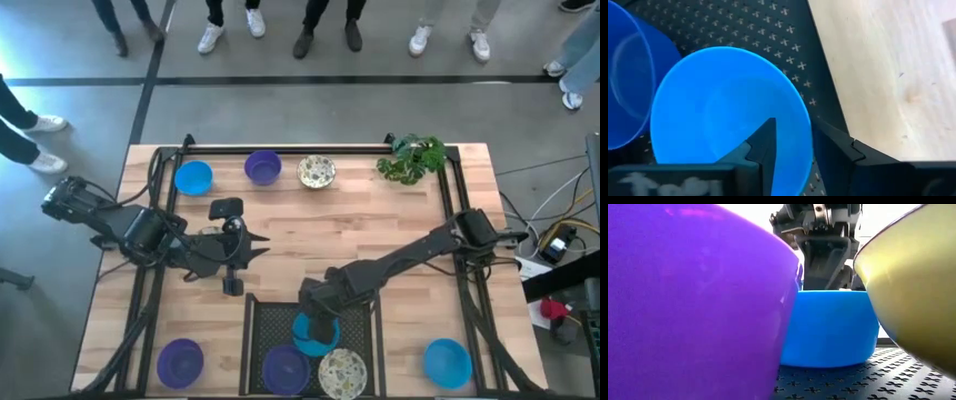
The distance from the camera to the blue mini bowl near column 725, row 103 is 15.1 cm.
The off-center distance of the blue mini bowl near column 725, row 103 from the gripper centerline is 5.8 cm left.
